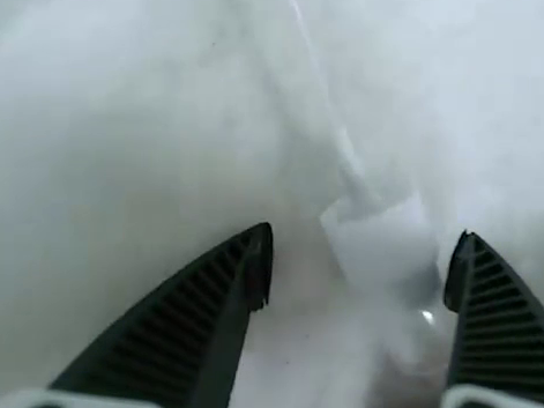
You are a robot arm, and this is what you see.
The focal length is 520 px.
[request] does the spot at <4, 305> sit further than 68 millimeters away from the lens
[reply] Yes
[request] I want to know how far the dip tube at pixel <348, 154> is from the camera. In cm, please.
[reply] 14.0 centimeters
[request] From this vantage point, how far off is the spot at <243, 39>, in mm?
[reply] 131 millimeters
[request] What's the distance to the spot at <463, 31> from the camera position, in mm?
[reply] 149 millimeters
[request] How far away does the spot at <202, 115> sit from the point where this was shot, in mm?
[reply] 130 millimeters
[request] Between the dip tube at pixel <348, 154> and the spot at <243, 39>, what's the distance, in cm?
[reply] 4.1 centimeters
